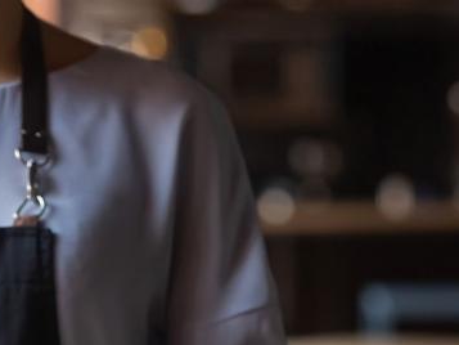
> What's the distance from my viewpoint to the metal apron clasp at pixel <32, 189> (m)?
1.9
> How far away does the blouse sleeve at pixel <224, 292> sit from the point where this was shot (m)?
2.0
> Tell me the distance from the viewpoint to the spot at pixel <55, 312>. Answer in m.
1.9
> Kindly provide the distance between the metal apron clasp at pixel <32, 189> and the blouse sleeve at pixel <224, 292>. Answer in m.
0.2
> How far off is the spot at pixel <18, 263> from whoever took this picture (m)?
1.9
